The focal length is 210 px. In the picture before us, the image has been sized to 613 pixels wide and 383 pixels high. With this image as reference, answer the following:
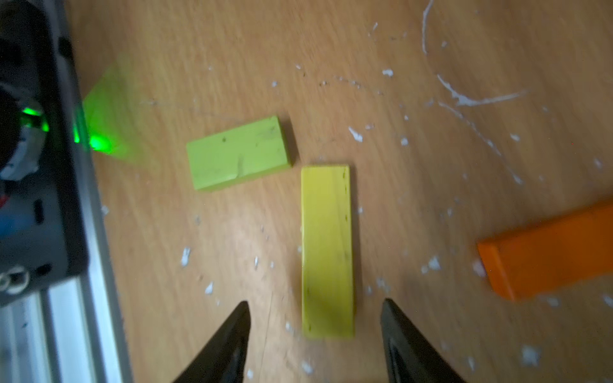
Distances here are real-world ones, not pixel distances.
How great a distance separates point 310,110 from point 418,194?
0.279 feet

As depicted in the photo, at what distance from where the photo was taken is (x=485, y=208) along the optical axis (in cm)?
12.8

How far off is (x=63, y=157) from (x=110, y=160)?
3.3cm

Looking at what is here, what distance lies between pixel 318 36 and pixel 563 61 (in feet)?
0.510

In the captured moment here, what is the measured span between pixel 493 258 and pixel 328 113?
4.83 inches

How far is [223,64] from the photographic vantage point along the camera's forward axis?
152 mm

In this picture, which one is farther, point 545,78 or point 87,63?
point 87,63

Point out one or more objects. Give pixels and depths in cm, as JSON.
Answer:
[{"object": "yellow block", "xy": [327, 248], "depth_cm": 11.8}]

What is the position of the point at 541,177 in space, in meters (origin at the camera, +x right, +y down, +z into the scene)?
(0.138, -0.007, 0.127)

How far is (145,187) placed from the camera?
0.485 ft

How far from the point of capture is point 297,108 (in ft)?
0.472

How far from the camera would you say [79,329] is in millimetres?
141

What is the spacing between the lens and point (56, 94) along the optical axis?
0.524 feet

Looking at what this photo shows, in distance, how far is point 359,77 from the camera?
0.468ft

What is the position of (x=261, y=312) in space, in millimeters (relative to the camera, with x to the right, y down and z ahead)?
(-30, 71, 132)

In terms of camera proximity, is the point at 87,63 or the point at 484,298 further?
the point at 87,63

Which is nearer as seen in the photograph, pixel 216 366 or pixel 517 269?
pixel 216 366

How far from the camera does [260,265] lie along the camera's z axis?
0.136 metres
